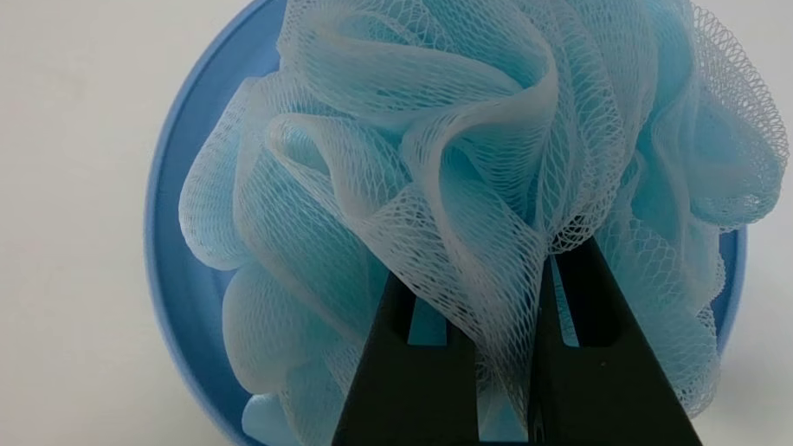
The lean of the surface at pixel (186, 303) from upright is 64 degrees.
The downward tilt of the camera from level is 82 degrees.
